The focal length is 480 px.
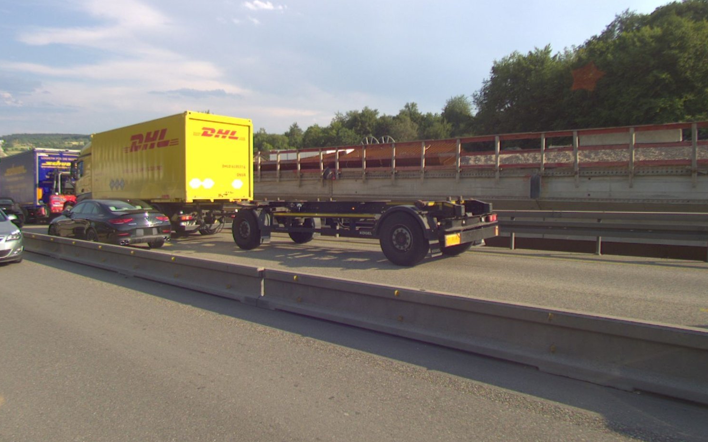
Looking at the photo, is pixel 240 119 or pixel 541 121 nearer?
pixel 240 119

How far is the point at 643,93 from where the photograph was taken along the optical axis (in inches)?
2117

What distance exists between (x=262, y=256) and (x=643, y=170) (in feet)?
40.3

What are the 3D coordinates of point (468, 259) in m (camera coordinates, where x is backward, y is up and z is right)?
(-10.47, -0.81, 2.47)

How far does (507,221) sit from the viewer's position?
39.3ft

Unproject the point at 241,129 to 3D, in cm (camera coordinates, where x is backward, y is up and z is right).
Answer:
(-1589, 301, -384)

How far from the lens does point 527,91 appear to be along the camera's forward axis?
3024 inches

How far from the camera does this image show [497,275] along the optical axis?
8452mm

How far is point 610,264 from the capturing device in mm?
9417

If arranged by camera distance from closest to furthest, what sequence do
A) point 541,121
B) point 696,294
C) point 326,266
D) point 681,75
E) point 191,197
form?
1. point 696,294
2. point 326,266
3. point 191,197
4. point 681,75
5. point 541,121

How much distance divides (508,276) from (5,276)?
9.48m

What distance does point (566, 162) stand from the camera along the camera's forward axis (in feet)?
54.9

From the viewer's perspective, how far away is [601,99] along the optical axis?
61.1m

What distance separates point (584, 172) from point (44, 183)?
26.1 meters

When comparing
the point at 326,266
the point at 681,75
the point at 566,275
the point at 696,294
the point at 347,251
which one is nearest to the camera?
the point at 696,294

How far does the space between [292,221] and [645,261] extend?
8.98m

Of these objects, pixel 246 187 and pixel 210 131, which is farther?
pixel 246 187

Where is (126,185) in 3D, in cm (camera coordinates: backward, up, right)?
(-1697, 124, -824)

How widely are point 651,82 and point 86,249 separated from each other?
2355 inches

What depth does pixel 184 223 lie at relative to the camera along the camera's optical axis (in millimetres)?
15117

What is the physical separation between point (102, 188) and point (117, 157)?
180 cm

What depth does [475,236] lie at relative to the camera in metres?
9.69

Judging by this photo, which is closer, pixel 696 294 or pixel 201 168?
pixel 696 294
